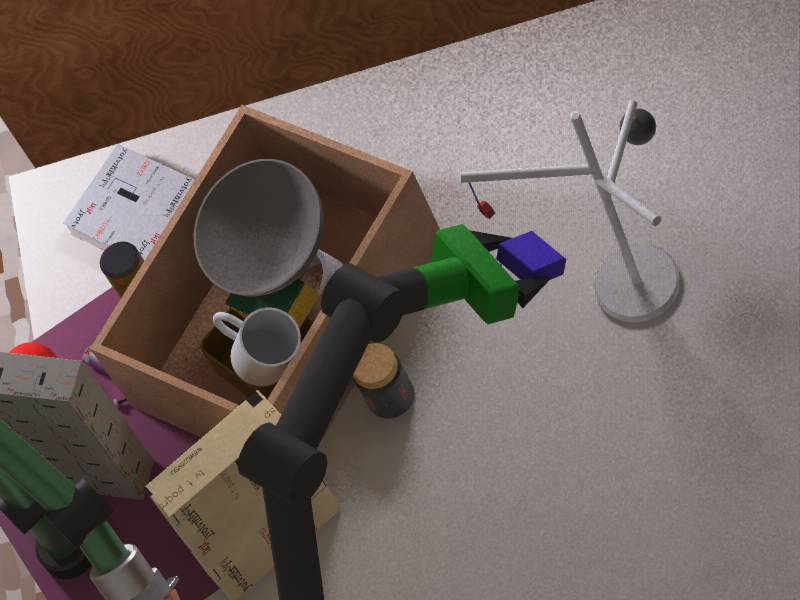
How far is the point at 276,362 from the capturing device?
13.276 feet

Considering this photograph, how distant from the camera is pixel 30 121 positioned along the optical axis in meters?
4.530

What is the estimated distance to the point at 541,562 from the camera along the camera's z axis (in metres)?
3.953

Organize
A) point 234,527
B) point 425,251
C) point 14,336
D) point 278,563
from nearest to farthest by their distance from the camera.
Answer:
point 278,563
point 234,527
point 425,251
point 14,336

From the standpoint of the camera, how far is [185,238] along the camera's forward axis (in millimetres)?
4132

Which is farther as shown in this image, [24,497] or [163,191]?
[163,191]

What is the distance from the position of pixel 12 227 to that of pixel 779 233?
1.548m

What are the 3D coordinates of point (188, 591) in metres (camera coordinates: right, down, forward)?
(-0.264, 0.365, 4.046)

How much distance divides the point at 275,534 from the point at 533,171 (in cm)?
56.4

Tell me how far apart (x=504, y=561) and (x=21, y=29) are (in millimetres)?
1006

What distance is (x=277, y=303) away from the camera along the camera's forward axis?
13.318 ft

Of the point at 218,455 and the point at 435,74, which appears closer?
the point at 218,455

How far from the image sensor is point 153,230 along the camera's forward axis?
426.9 centimetres

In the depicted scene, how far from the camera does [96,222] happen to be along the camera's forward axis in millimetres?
4296

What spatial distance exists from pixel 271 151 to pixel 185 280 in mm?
207

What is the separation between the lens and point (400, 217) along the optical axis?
406.7 centimetres

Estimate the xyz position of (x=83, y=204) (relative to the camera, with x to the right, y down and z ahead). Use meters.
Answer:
(-0.422, -0.127, 4.315)
